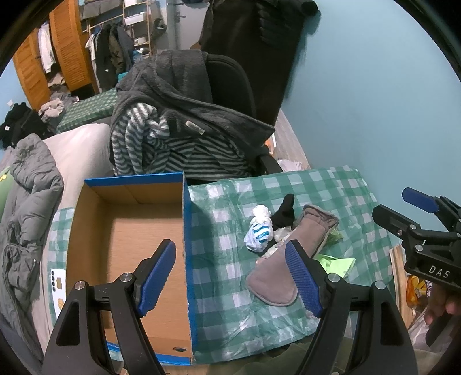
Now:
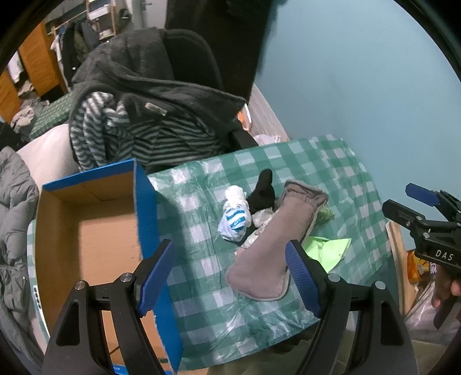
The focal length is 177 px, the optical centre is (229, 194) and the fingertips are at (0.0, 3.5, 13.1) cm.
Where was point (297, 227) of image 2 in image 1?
[310, 244]
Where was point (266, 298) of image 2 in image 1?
[277, 303]
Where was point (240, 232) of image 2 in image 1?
[263, 244]
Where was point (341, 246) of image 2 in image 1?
[346, 264]
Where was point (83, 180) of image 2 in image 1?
[127, 182]
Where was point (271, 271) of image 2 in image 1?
[285, 279]
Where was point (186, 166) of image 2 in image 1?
[220, 184]
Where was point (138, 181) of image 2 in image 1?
[184, 192]
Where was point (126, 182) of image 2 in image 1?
[172, 191]
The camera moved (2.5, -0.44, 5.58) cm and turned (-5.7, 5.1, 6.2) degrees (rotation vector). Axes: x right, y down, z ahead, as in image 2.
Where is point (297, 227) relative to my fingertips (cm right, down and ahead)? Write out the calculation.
In image 1: (310, 244)
Lens distortion: too large to triangulate
Depth by eye: about 24.0 cm
Right of the camera: about 9.8 cm
Down from the camera: about 4.7 cm
Offset = (right, down, depth) - fingertips = (9.8, 4.7, 24.0) - (0.0, 3.5, 13.1) = (9.8, 1.2, 10.9) cm
Between the fingers? no
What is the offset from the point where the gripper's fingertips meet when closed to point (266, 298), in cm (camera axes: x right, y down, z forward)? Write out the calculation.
In image 1: (277, 303)
Lens distortion: too large to triangulate
Depth by eye: about 25.4 cm
Right of the camera: about 6.1 cm
Down from the camera: about 17.2 cm
Offset = (right, down, depth) - fingertips = (6.1, 17.2, 25.4) - (0.0, 3.5, 13.1) = (6.1, 13.7, 12.3) cm
Between the fingers? no
